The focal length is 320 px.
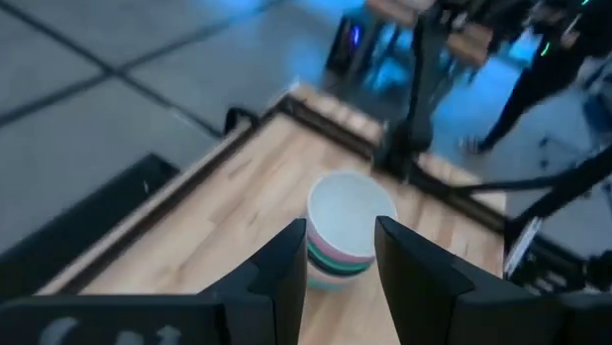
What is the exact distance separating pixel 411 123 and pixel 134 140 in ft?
5.398

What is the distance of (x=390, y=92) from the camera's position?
2.990m

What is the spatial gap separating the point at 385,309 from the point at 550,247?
21.73 inches

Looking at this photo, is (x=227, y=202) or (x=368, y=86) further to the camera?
(x=368, y=86)

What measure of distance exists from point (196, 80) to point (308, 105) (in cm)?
166.5

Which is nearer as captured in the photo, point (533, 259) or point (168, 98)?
point (533, 259)

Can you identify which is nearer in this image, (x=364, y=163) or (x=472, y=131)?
(x=364, y=163)

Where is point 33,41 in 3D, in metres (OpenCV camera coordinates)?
(-1.851, -0.890, 2.189)

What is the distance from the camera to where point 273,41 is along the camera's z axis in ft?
10.206

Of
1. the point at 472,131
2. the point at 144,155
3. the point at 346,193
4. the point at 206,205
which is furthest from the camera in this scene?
the point at 472,131

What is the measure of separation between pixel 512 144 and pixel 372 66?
1.495 metres

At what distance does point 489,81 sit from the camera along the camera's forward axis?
3.778m

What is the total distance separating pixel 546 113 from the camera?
3621mm

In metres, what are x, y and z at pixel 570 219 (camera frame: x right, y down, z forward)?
(2.033, 0.361, 2.404)

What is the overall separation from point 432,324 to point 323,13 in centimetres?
431.1

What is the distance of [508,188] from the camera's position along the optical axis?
768 mm

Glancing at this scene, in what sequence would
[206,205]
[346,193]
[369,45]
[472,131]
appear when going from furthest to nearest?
[472,131] > [369,45] > [206,205] > [346,193]

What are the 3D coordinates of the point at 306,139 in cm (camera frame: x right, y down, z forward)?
(0.2, -9.4, 91.6)

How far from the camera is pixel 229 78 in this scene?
2.507 metres

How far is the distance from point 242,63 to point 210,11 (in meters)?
0.922

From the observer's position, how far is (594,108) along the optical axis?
8.971ft

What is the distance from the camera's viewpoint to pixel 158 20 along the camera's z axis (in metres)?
2.819

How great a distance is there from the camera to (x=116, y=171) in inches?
66.45
